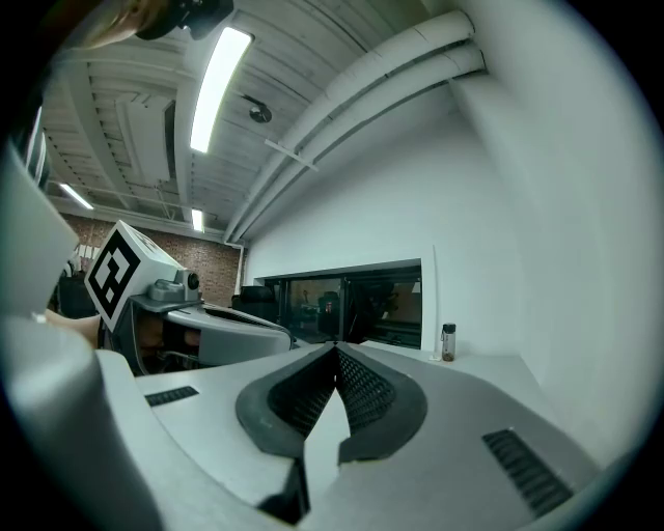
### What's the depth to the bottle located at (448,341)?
66.1 cm

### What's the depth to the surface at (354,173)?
156.9 cm

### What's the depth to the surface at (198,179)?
213.2 cm

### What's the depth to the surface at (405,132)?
115.8 cm

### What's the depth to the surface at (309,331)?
220.8 cm

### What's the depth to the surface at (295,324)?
251.8 cm

